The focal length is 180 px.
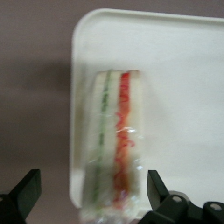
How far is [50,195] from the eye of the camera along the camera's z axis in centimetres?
27.1

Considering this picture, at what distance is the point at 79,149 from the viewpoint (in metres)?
0.243

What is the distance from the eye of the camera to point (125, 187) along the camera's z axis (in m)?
0.151

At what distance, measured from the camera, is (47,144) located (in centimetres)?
24.5

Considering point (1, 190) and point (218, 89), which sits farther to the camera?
point (1, 190)

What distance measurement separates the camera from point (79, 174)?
25.3cm

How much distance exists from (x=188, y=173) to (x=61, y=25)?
0.807 ft

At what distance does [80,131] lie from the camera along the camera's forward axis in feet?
0.772

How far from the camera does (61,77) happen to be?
0.713 feet

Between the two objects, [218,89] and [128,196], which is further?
[218,89]

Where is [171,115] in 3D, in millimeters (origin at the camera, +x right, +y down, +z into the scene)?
(74, 4, 225)

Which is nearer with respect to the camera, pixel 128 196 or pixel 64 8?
pixel 128 196

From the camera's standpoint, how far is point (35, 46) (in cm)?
20.9

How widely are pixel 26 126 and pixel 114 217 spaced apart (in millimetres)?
163

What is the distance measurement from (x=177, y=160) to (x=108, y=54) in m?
0.164

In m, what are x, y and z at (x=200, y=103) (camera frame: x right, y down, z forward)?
(0.107, -0.010, 0.219)
